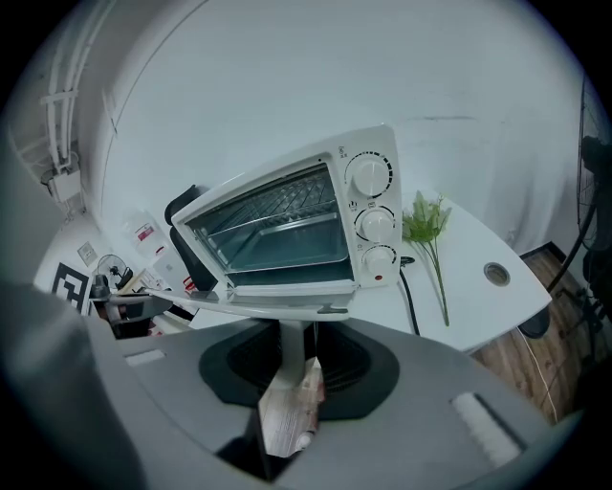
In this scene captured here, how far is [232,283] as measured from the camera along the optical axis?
0.360 m

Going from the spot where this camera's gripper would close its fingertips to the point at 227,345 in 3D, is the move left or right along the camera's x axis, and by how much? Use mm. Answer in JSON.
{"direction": "left", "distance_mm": 30}

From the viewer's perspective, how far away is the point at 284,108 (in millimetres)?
445

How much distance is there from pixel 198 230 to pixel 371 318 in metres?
0.402

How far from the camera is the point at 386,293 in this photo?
0.807ft

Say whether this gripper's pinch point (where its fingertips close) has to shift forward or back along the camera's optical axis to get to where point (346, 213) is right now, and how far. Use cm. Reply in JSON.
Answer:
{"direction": "forward", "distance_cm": 6.9}

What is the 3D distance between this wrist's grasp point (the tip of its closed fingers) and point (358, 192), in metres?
0.138

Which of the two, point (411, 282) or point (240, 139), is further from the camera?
point (240, 139)

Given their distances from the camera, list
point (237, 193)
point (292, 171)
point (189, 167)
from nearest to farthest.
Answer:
point (292, 171), point (237, 193), point (189, 167)

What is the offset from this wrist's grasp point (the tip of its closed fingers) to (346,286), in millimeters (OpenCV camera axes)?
(88, 33, 157)

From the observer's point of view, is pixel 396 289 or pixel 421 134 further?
pixel 421 134

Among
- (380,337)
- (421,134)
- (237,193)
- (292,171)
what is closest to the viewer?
(380,337)

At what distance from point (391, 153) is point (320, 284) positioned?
24.9 cm

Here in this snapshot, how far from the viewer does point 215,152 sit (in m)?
0.586

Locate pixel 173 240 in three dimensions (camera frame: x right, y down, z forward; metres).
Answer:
(-0.913, -0.006, 0.805)

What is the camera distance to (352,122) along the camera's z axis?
0.438m

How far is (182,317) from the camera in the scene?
71.2cm

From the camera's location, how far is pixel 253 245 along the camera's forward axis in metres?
0.436

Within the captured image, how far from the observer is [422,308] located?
192 mm

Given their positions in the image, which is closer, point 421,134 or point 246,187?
point 246,187

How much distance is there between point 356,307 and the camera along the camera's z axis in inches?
9.75

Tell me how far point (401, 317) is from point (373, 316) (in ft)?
0.156

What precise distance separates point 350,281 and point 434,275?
177 millimetres

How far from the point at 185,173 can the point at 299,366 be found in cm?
104.4

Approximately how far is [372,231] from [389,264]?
0.075 meters

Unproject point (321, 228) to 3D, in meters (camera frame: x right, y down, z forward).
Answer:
(0.047, -0.036, 0.385)

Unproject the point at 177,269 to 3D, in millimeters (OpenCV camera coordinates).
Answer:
(-1223, 268, 1116)
